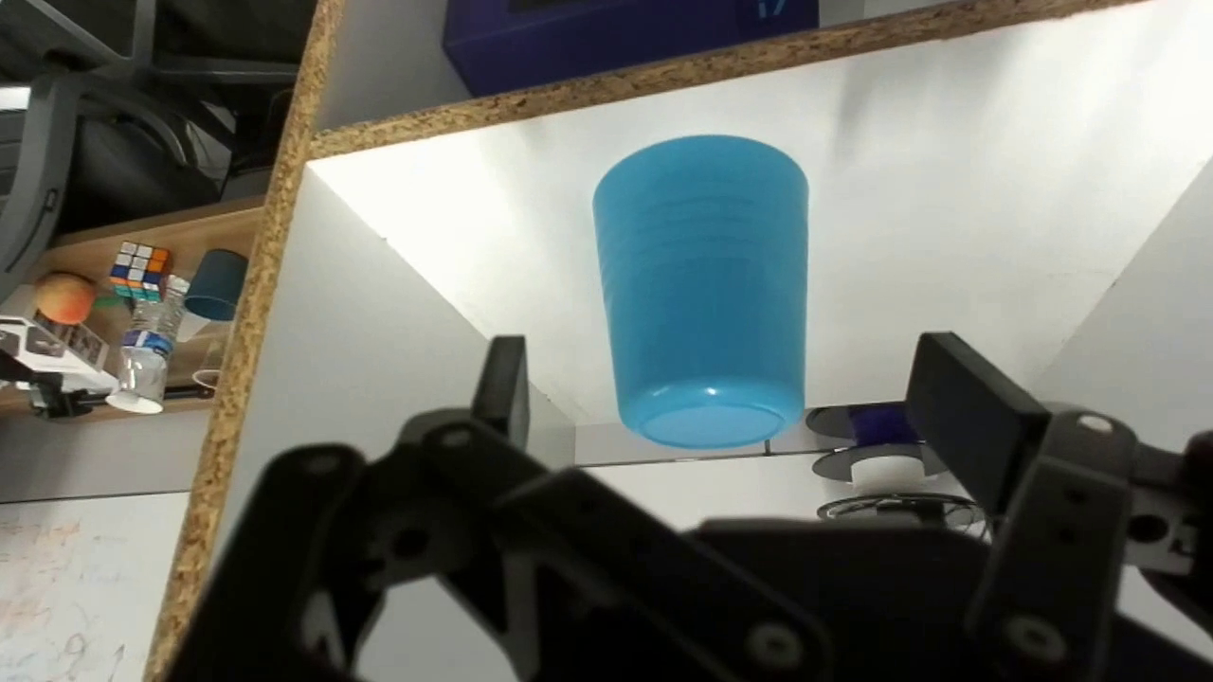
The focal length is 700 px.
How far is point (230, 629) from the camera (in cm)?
7.4
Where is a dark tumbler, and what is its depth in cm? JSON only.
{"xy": [218, 283], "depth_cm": 92.1}
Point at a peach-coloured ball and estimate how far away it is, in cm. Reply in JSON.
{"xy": [63, 298], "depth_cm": 95.2}
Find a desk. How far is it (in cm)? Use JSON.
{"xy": [181, 231], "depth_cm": 89.2}
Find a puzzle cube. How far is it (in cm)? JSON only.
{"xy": [139, 270], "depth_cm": 90.2}
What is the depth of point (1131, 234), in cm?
26.7
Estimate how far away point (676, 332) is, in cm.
21.2
